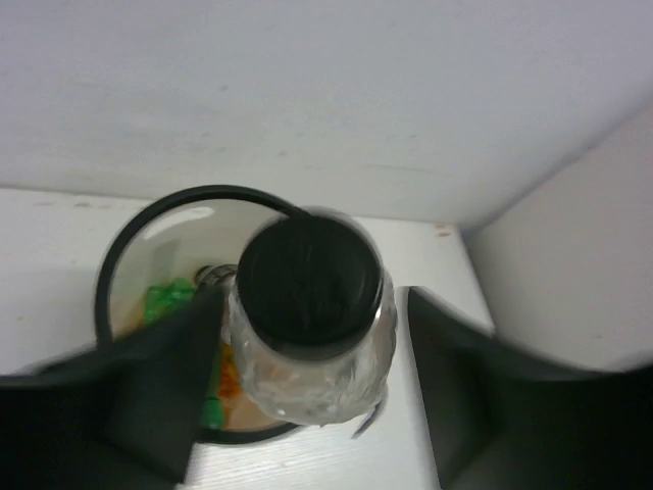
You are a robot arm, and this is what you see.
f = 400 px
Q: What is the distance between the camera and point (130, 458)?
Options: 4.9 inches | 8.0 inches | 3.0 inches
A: 3.0 inches
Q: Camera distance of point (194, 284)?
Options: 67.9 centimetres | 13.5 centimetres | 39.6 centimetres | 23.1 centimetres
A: 39.6 centimetres
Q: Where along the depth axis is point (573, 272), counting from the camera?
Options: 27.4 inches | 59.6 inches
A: 27.4 inches
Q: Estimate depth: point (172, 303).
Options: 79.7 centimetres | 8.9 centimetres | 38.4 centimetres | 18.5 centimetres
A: 38.4 centimetres
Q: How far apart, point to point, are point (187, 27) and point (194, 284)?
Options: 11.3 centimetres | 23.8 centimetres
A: 23.8 centimetres
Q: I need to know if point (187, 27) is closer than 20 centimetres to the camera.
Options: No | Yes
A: No
